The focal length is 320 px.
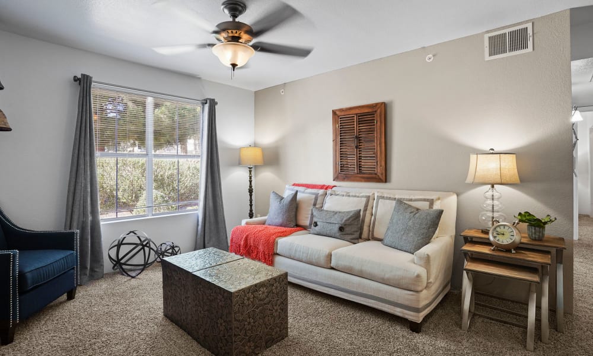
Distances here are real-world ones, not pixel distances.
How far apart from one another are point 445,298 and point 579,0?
8.73 feet

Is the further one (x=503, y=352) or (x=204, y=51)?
(x=204, y=51)

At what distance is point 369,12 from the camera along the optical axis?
2.65 metres

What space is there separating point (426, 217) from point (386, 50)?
189 centimetres

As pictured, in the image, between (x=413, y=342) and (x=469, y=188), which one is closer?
(x=413, y=342)

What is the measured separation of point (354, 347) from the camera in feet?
7.07

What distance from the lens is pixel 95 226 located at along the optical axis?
3.46 m

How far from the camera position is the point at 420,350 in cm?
212

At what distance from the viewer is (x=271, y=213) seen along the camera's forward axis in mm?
3916

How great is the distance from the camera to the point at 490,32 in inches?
116

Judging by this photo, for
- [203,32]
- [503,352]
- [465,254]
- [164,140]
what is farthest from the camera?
[164,140]

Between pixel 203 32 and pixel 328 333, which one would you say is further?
pixel 203 32

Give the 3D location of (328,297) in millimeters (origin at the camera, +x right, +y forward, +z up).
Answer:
(299, 2984, -1127)

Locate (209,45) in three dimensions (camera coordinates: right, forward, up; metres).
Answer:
(-0.83, 3.02, 1.27)

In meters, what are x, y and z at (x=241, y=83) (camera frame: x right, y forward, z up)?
(-0.85, 4.82, 1.43)

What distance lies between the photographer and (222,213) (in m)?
4.57

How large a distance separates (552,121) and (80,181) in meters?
4.53

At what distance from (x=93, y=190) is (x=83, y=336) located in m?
1.67

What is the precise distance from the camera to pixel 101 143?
3.64 m

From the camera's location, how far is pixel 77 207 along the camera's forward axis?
3.30 m

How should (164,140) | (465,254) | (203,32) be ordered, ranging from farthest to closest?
(164,140)
(203,32)
(465,254)

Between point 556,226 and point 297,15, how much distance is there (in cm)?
284

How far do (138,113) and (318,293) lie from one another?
3.05 m
